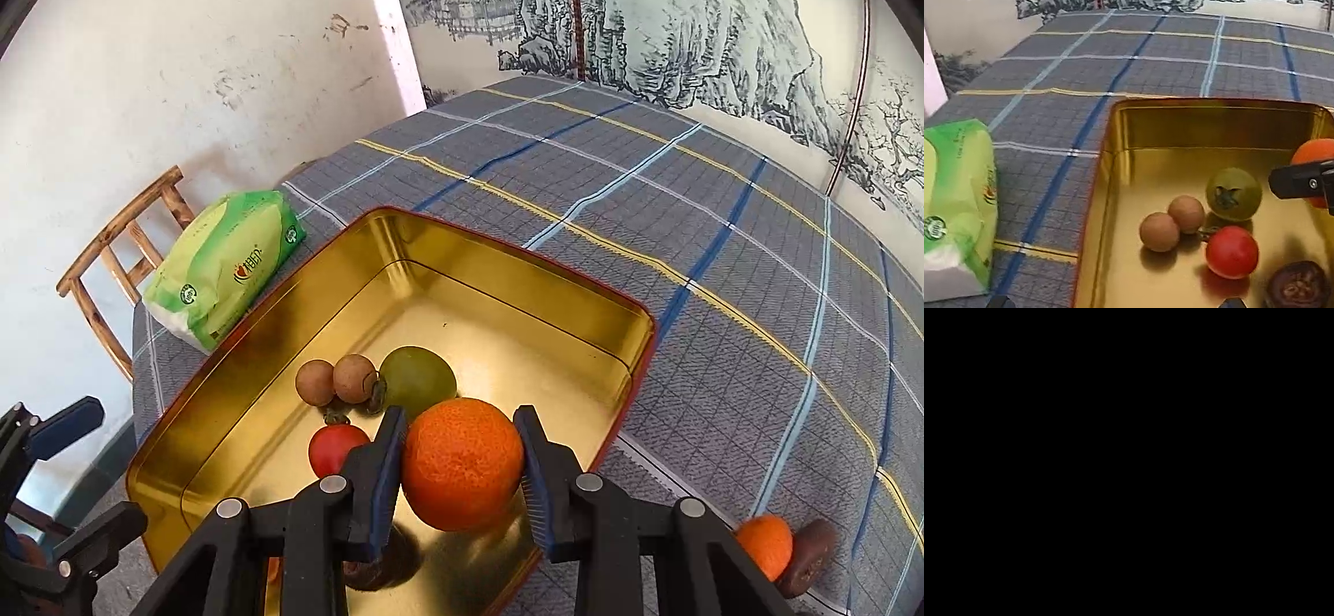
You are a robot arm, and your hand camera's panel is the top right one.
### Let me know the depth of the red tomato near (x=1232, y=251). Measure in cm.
About 20.4 centimeters.

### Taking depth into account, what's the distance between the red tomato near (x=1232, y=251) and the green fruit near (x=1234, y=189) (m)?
About 0.046 meters.

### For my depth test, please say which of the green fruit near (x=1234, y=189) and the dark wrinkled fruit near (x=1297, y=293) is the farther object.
The green fruit.

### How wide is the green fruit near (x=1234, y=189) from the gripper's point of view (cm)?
About 3.7 centimeters.

